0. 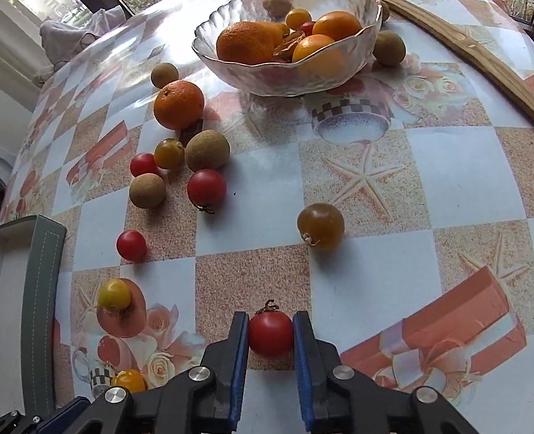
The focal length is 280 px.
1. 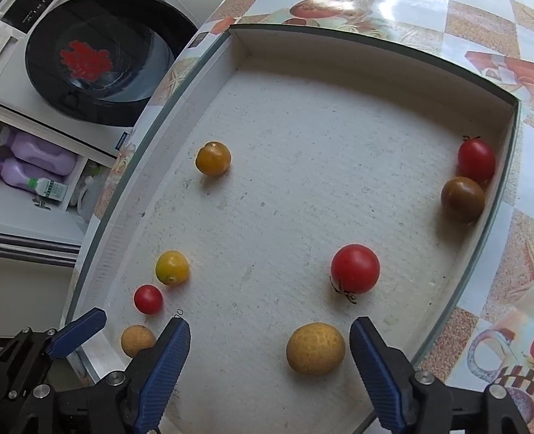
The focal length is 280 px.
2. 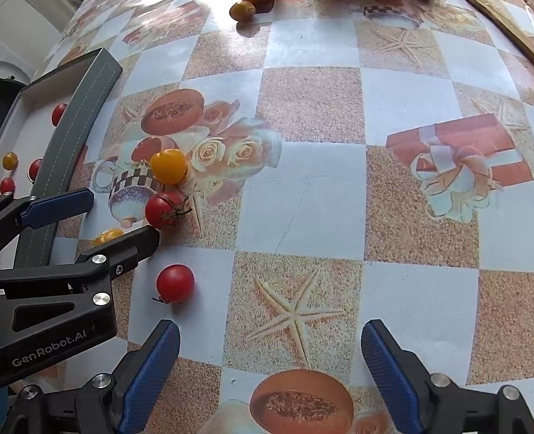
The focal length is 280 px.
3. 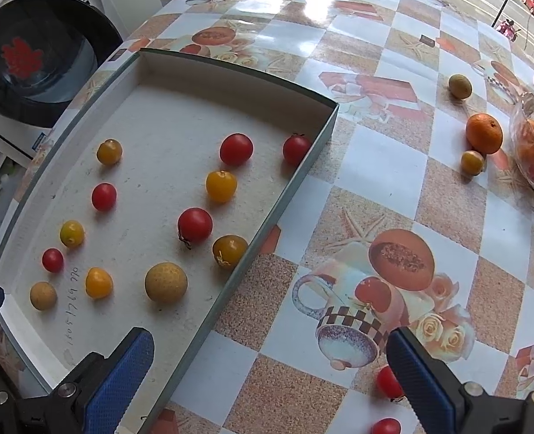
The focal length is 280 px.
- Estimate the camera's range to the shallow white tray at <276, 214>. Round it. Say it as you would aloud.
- seventeen centimetres
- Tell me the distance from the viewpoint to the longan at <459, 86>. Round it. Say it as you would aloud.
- twenty-one centimetres
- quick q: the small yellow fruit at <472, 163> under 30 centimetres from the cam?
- yes
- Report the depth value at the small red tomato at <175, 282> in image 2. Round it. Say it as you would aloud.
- thirteen centimetres
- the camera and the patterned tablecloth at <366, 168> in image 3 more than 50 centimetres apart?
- no
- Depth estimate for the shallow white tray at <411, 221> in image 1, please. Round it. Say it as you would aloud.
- thirteen centimetres
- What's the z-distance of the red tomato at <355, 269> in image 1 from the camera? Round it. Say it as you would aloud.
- eleven centimetres
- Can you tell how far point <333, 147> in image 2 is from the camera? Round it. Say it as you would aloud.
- fifteen centimetres
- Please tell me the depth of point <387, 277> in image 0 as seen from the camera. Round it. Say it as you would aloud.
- twelve centimetres
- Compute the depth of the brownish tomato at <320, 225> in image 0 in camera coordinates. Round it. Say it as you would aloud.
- twelve centimetres
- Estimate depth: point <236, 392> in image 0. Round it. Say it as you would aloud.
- seven centimetres
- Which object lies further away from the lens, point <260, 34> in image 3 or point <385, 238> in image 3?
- point <260, 34> in image 3
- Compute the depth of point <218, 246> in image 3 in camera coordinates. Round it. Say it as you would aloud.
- seventeen centimetres
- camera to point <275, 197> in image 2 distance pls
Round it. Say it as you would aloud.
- fifteen centimetres
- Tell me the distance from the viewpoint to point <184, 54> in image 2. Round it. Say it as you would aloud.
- twenty centimetres
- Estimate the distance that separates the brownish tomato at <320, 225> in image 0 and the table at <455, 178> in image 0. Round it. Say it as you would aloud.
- nine centimetres
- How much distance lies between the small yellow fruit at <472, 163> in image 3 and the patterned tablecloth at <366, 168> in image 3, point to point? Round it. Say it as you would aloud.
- ten centimetres
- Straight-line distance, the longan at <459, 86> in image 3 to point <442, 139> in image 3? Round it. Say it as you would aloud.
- seven centimetres
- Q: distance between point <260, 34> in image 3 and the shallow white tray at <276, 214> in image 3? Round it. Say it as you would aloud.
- twenty-two centimetres
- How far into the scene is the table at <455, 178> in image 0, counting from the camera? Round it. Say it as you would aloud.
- thirteen centimetres
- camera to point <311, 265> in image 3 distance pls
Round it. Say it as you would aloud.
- eighteen centimetres
